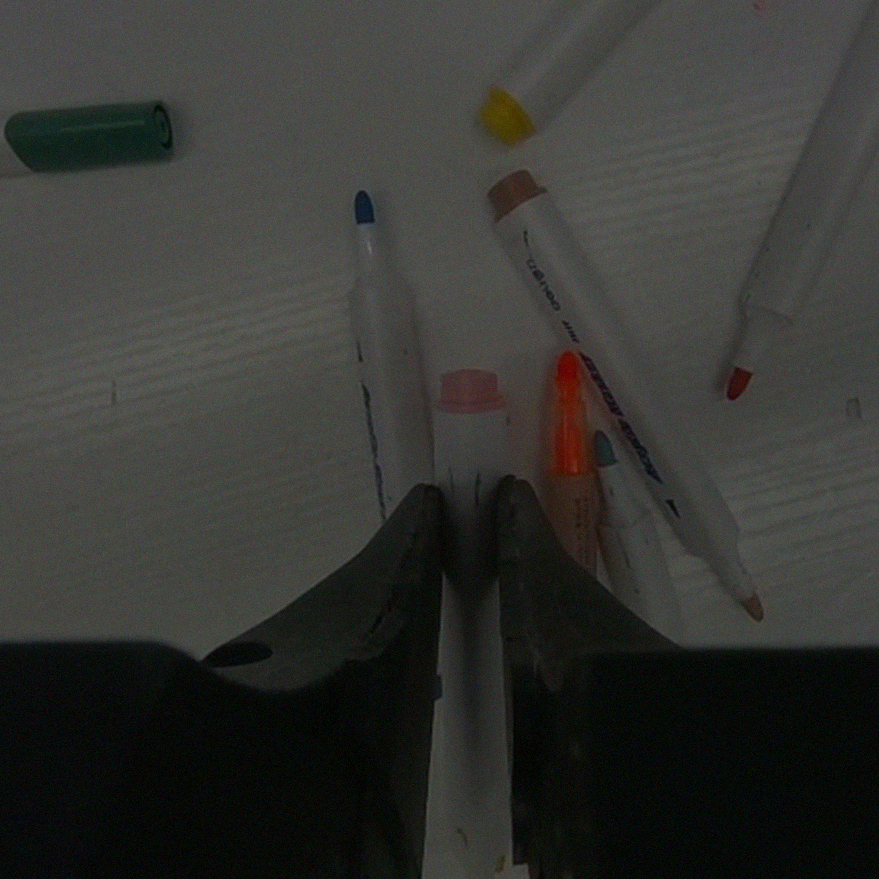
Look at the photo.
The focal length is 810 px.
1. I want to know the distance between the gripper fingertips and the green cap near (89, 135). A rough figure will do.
Distance from the fingertips to the green cap near (89, 135): 109 millimeters.
